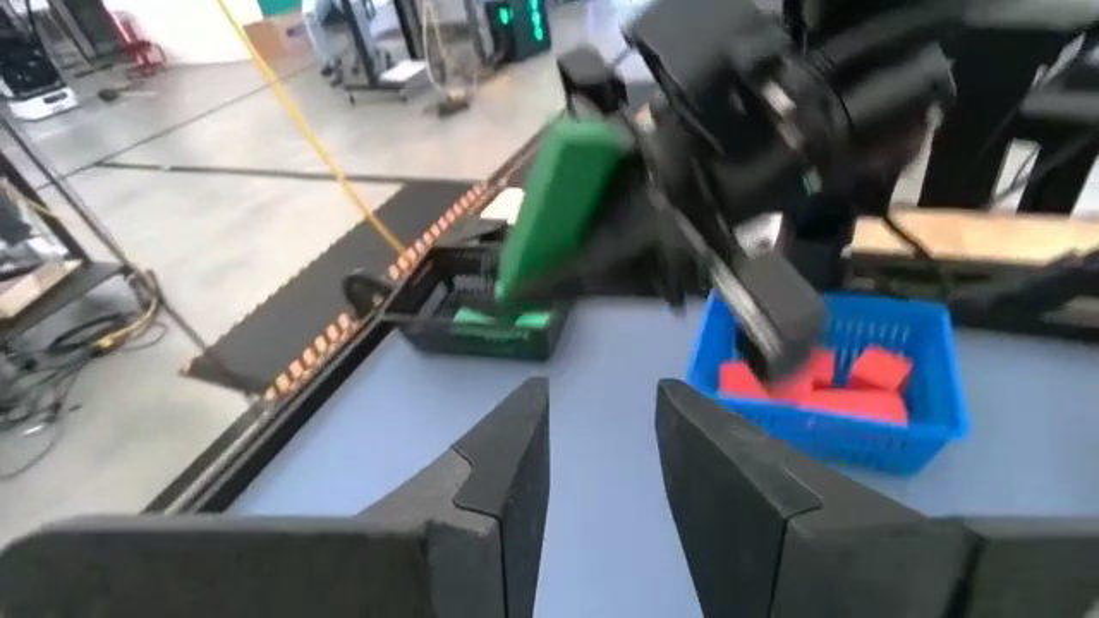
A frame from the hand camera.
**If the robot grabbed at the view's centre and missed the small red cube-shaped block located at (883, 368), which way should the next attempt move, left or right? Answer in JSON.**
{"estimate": "right"}

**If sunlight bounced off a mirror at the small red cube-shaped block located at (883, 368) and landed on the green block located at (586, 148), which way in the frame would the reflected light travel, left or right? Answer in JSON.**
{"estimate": "left"}

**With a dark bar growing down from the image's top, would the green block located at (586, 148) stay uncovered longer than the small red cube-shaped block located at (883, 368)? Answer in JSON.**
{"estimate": "no"}

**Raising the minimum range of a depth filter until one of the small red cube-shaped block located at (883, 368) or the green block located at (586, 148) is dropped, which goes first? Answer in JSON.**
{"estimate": "the green block"}

